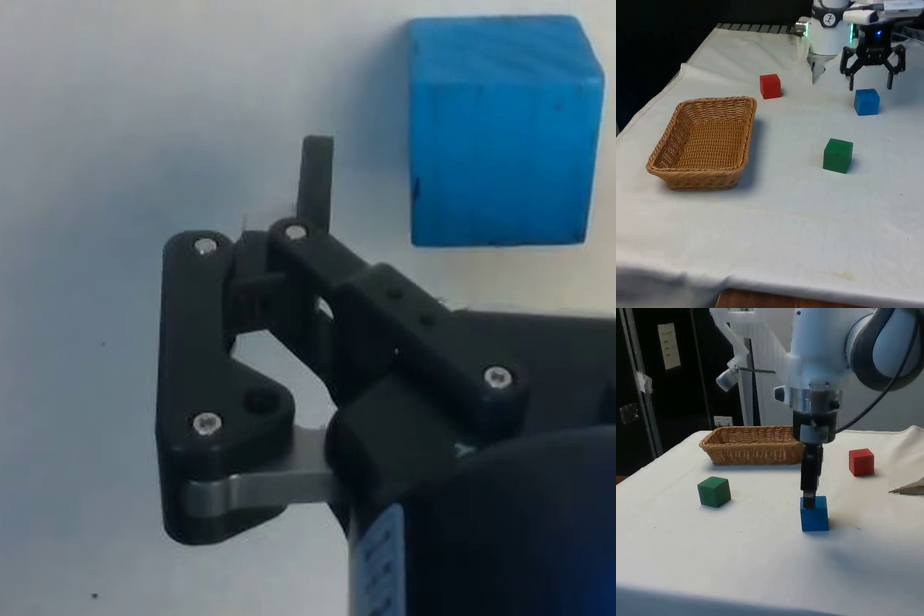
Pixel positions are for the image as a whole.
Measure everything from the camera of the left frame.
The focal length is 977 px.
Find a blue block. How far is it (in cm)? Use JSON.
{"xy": [503, 131], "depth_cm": 25.6}
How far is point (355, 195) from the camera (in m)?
0.323
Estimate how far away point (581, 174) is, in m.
0.264
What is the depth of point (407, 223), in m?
0.329
